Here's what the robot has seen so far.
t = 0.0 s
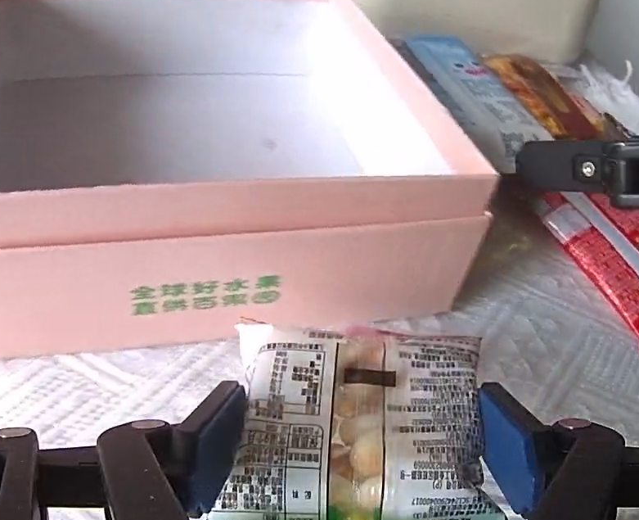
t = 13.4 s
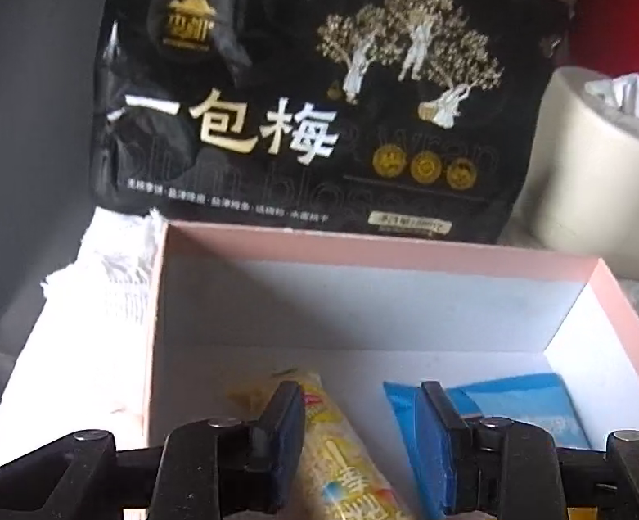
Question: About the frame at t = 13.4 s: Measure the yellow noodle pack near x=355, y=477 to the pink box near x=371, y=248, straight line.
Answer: 9.1 centimeters.

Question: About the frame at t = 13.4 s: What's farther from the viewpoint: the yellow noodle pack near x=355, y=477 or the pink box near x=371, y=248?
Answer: The pink box.

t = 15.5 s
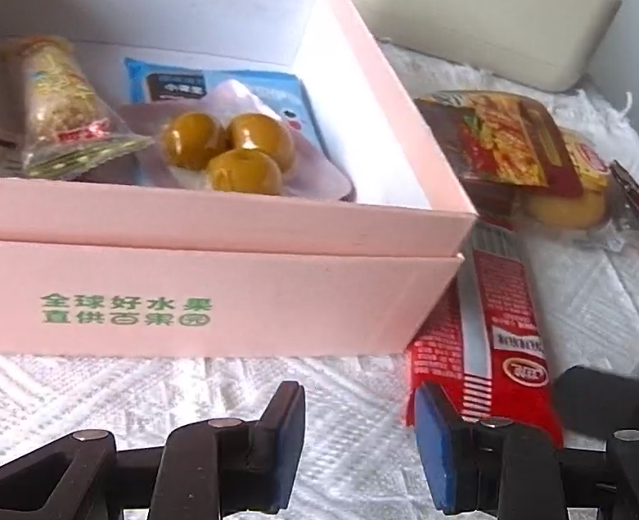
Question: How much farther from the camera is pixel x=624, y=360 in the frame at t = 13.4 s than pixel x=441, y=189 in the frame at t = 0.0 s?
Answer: 4.6 centimeters.

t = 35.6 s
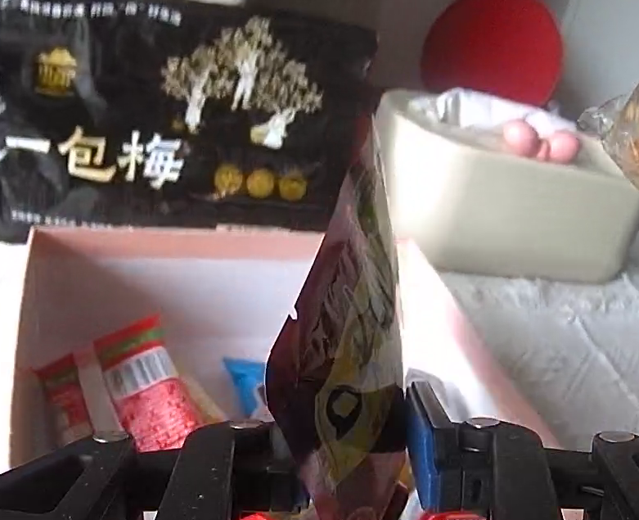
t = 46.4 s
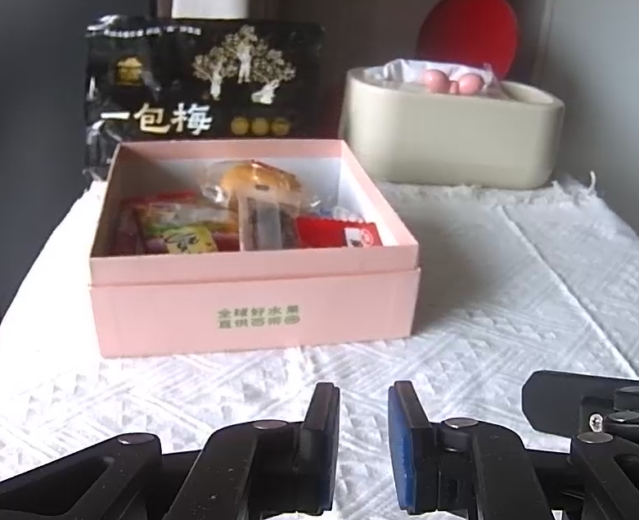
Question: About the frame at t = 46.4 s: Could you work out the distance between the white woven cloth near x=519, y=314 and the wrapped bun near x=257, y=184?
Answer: 21.3 centimeters.

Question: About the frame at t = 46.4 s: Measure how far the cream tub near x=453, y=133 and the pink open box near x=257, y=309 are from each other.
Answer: 34.2 centimeters.

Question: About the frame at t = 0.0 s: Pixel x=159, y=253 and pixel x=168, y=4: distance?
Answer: 19.4 centimeters.

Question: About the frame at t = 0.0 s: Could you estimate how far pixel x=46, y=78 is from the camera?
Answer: 31.5 centimeters.

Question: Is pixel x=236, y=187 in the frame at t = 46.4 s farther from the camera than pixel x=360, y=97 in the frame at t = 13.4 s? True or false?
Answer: True.

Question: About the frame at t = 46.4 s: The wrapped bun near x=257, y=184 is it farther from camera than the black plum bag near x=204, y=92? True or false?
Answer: False.

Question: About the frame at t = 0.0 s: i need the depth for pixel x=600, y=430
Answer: 9.5 centimeters.

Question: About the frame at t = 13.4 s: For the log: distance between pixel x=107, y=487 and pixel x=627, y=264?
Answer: 36.7 centimeters.

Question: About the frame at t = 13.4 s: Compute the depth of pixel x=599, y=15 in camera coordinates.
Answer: 63.4 centimeters.

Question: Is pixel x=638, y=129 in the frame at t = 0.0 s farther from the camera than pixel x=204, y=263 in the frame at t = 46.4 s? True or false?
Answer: True.

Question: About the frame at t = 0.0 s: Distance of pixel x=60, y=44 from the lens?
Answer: 30.5 centimeters.

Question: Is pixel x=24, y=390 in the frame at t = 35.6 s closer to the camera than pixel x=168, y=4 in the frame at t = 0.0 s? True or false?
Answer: True.

